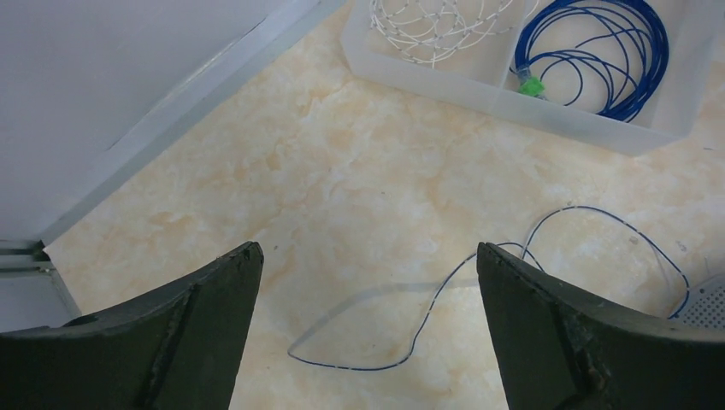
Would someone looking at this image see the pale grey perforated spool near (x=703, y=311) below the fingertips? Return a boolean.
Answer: true
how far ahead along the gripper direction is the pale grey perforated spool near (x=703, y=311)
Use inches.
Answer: 2.0 inches
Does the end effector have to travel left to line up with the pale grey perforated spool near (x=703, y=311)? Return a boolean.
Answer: false
